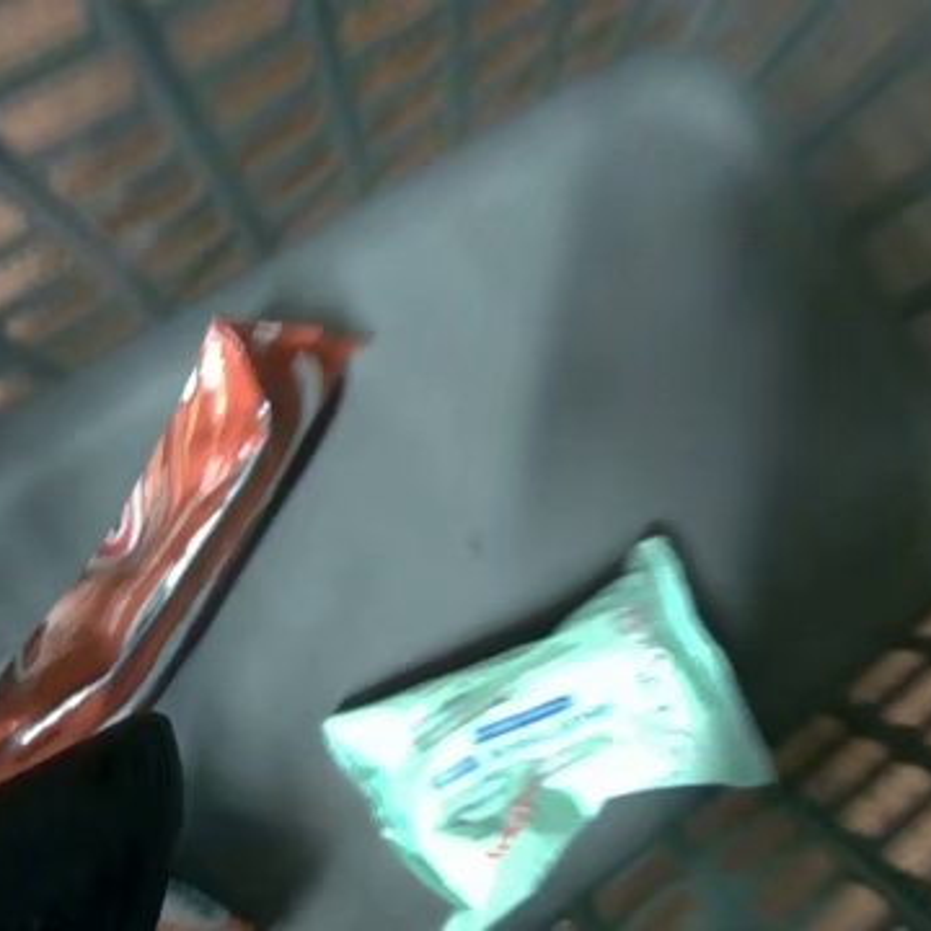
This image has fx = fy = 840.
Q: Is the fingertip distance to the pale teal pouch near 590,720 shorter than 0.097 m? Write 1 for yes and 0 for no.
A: 0
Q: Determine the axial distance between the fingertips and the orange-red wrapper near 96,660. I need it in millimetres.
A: 126 mm
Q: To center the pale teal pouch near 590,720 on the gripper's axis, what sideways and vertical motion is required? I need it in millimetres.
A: Right: 4 mm, down: 112 mm
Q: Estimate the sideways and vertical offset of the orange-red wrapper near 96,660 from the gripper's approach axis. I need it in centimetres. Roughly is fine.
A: Left: 14 cm, down: 9 cm
